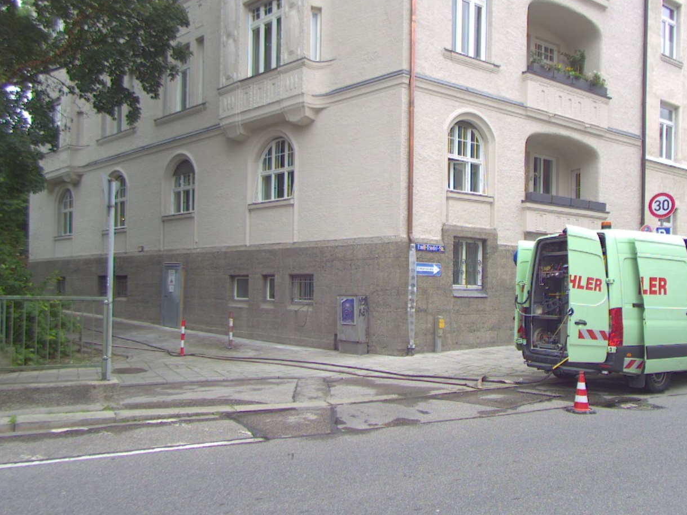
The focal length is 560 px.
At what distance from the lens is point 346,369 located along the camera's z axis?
10.9 m

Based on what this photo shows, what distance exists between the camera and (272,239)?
1651 centimetres

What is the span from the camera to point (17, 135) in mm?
13922

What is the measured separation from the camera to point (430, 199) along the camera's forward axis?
14223 millimetres

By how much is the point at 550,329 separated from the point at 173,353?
28.6ft

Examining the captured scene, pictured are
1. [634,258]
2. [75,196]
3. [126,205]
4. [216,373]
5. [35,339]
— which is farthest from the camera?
[75,196]

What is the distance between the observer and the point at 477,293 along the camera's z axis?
14.8 metres

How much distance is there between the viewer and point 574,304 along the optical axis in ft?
26.8

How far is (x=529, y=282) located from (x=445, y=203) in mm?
4816

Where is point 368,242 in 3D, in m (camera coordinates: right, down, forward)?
(0.63, -0.37, 14.04)

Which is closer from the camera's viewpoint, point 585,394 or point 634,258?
point 585,394

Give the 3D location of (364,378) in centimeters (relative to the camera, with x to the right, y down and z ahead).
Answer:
(38, 206, 970)

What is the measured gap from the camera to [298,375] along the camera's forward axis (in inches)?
403

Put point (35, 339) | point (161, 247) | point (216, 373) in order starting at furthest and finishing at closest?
point (161, 247), point (35, 339), point (216, 373)

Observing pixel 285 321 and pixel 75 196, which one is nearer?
pixel 285 321

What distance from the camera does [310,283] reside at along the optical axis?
15370 mm

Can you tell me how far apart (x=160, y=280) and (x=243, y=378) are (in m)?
11.7

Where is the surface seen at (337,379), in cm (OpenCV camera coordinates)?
(-10, 204, 958)

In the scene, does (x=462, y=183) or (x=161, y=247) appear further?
(x=161, y=247)

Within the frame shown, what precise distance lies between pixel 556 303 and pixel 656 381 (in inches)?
78.2

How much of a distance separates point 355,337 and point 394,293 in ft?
4.64

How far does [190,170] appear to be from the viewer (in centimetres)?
2015

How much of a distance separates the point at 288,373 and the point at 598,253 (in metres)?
5.85
